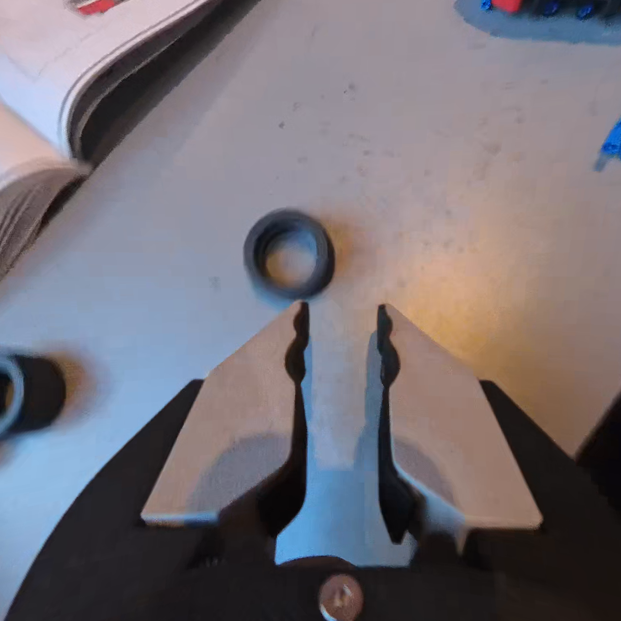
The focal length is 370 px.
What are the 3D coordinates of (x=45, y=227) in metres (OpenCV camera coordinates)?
(-0.146, -0.043, 0.227)

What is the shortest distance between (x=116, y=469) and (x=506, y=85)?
231 millimetres

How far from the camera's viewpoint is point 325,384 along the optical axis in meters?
0.17

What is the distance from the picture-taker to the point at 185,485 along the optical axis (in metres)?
0.07

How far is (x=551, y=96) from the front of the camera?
18.3cm

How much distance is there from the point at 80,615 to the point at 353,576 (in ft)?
0.13

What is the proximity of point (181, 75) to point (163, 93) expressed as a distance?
15mm

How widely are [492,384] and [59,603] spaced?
9.2 cm

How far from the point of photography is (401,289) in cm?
17.7

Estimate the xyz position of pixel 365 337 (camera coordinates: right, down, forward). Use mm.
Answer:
(28, 15, 175)

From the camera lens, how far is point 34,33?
0.23 m

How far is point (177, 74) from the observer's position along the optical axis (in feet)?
0.77

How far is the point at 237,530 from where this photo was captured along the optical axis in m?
0.06

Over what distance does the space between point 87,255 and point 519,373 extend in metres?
0.23

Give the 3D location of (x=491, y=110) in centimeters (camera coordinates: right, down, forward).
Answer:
(9.3, -9.9, 18.8)

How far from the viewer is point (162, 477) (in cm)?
7.0

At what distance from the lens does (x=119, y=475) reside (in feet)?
0.23

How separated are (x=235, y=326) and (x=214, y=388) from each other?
0.328 feet
